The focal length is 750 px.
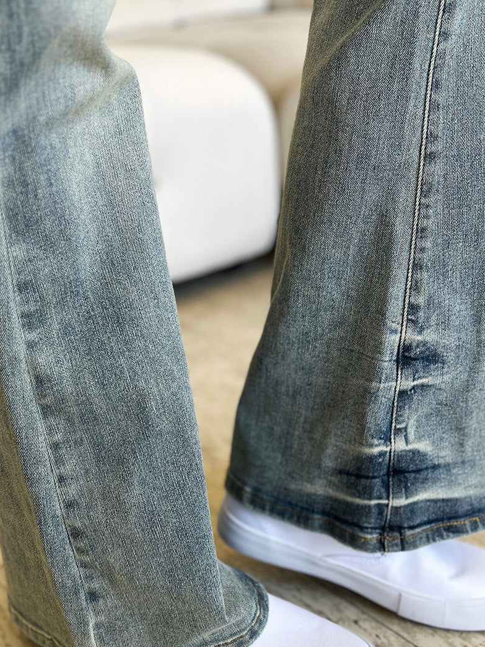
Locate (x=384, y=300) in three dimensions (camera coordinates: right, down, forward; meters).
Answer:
(0.09, -0.01, 0.48)

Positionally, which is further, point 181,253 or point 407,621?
point 181,253

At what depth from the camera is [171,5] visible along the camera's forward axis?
191 cm

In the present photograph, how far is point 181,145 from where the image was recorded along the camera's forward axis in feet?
3.47

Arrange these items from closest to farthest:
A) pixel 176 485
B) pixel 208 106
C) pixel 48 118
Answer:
pixel 48 118
pixel 176 485
pixel 208 106

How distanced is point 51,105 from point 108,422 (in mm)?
174

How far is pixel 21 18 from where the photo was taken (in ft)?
1.08

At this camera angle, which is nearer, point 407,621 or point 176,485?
point 176,485

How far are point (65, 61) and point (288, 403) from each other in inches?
11.3

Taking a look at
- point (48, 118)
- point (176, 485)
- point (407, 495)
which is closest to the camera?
point (48, 118)

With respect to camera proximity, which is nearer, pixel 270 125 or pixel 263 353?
pixel 263 353

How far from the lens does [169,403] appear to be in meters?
0.43

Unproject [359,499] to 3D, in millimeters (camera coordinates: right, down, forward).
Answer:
(80, 121, 526)

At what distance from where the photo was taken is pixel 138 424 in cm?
42

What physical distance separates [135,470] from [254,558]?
0.69 feet

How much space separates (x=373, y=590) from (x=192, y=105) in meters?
0.73

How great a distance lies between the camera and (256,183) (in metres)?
1.17

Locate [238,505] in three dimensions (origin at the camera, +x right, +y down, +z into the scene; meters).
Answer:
(0.00, 0.14, 0.60)

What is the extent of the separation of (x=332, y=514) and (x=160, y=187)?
0.63 m

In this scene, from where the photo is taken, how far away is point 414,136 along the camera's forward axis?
453mm

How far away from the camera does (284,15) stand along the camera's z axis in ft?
5.98

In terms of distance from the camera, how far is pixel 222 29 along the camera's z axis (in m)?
1.66

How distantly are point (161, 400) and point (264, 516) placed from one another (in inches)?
8.0
